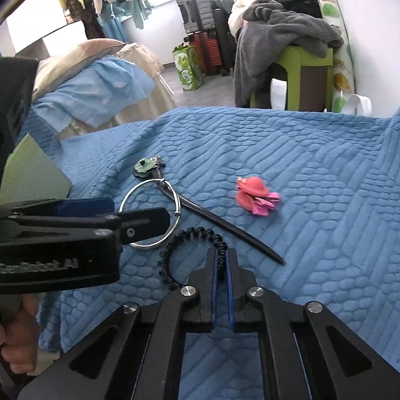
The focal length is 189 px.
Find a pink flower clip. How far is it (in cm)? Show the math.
Pixel: (255, 195)
Edges: (236, 183), (275, 208)
Size in the image = sqrt((275 - 236)^2 + (208 - 183)^2) = 46 px
True size ≈ 3.5 cm
Distance from the camera = focal length * true size / size in the image = 189 * 3.5 / 46 = 14.4 cm
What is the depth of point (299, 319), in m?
0.062
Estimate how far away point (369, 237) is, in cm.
12.2
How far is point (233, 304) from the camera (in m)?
0.074
